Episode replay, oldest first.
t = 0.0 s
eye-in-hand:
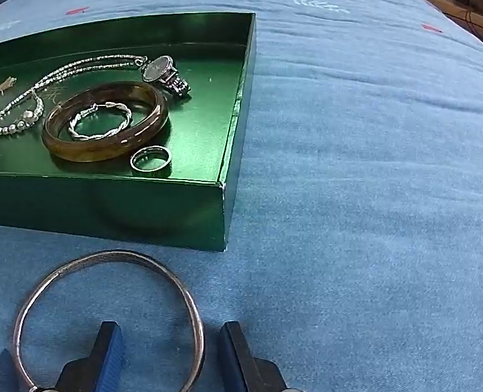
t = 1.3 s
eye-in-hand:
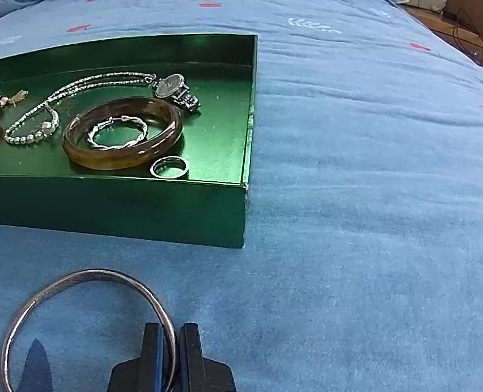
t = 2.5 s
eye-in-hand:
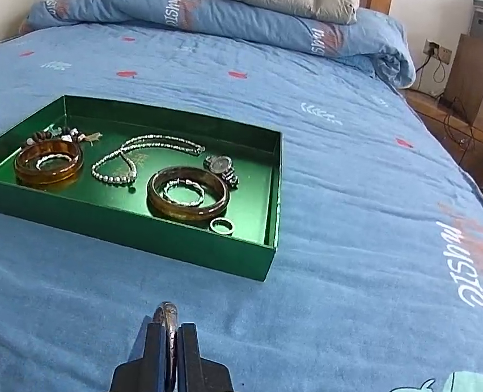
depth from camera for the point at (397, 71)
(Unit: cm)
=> around 123.2 centimetres
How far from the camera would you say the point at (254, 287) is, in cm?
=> around 25.6 centimetres
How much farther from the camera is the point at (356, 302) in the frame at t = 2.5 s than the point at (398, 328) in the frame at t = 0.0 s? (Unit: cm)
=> 15.5 centimetres
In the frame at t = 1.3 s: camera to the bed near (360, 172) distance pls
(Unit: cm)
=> around 20.0 centimetres
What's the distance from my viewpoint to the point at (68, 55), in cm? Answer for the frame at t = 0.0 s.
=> around 29.3 centimetres
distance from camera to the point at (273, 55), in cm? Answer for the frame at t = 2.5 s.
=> around 108.9 centimetres
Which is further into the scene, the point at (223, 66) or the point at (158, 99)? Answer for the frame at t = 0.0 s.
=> the point at (223, 66)
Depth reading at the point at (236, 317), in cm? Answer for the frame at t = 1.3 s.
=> around 12.6 centimetres
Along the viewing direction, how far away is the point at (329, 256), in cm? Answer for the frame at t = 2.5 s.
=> around 30.4 centimetres
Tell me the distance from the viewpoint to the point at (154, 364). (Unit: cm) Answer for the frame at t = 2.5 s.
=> around 8.1 centimetres
